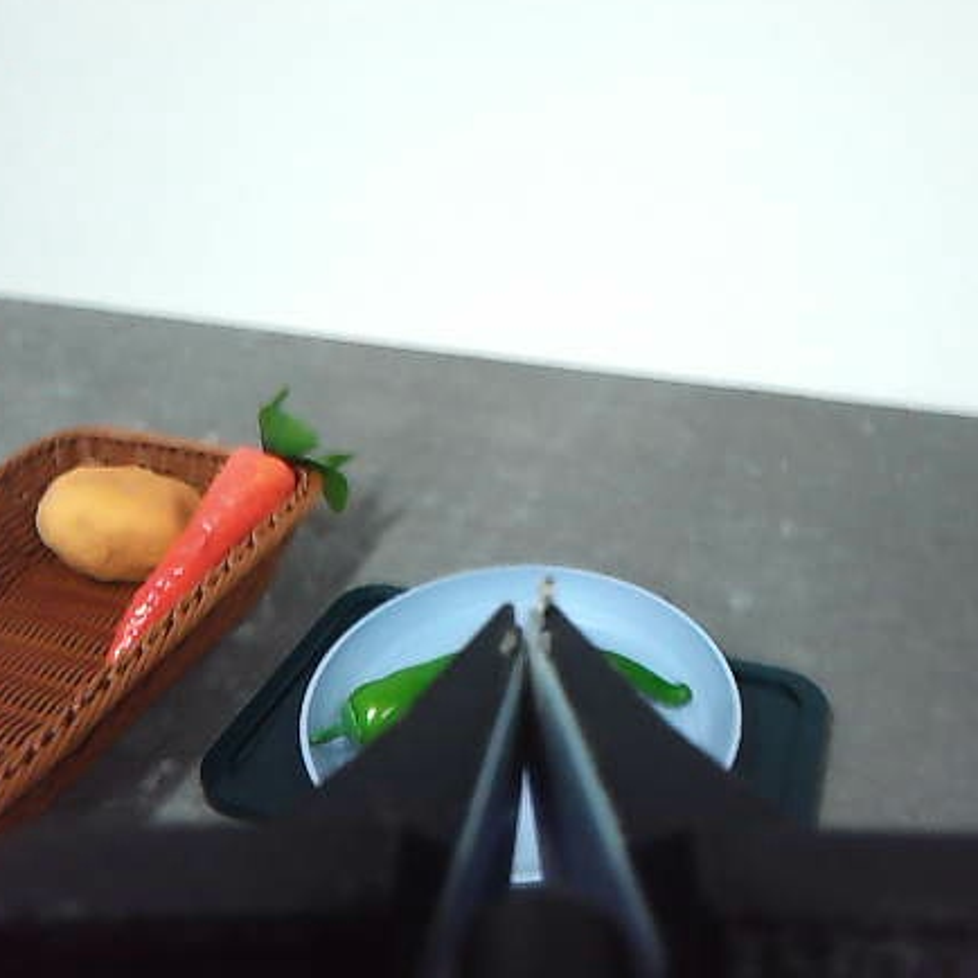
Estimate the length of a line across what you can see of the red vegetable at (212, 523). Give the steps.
True span ≈ 11.0 cm
Opposite edges: (125, 611), (278, 458)
Apparent span = √((278 - 125)² + (611 - 458)²) = 216 px
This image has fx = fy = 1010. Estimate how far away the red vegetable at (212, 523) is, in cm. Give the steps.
Depth = focal length · true span / apparent span = 1010 · 11.0 / 216 = 51.4 cm
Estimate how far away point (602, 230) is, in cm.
78.9
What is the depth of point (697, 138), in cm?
73.2
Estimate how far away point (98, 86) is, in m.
0.88
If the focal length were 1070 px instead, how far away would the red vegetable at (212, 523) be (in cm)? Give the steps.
Depth = focal length · true span / apparent span = 1070 · 11.0 / 216 = 54.5 cm
